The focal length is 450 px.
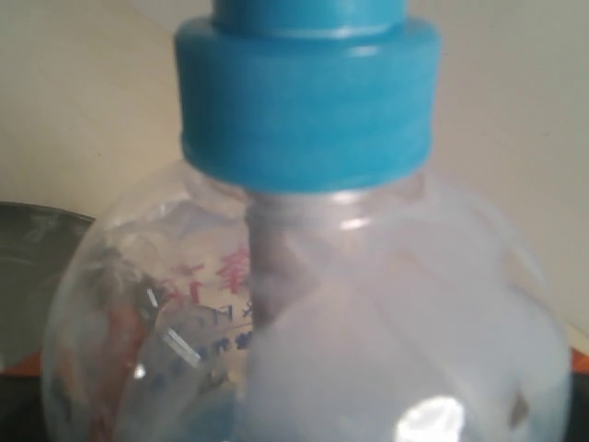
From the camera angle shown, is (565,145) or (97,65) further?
(97,65)

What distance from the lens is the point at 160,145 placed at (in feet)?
1.437

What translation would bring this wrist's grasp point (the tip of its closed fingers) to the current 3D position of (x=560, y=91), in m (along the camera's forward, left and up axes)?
(0.208, -0.189, 0.115)

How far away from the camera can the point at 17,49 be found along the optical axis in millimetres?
508

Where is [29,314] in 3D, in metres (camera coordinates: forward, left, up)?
(0.253, 0.146, -0.060)

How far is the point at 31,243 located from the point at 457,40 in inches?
13.60

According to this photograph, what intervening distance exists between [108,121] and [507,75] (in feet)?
1.176

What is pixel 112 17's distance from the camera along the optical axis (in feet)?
2.176

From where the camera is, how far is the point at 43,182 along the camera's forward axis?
35.1 centimetres

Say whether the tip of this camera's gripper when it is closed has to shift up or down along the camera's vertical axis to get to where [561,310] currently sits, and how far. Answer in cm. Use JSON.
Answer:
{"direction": "down", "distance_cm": 5.2}

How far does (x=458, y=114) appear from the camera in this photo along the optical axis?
0.387 metres

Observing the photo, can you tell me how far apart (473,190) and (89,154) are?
0.334m

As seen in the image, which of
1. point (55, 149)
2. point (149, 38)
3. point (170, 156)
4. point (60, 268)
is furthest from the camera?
point (149, 38)

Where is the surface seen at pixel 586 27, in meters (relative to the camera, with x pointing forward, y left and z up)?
(0.306, -0.196, 0.119)

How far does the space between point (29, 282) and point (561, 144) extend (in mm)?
369

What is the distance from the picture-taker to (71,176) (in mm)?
366

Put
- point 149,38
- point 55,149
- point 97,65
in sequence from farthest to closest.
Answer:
1. point 149,38
2. point 97,65
3. point 55,149

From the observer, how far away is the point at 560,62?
0.323m

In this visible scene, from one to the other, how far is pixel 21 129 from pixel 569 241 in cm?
45.9

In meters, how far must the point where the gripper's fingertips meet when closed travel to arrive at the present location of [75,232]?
0.231

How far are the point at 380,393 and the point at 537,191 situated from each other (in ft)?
1.112

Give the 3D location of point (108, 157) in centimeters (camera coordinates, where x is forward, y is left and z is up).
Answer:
(39.9, 16.3, 4.1)

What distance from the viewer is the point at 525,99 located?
13.67 inches

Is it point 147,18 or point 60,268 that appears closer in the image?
point 60,268

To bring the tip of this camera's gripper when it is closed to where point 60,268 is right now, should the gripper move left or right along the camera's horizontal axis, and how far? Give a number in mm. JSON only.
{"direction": "left", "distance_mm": 145}

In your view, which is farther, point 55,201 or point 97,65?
point 97,65

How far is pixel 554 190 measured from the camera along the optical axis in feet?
1.151
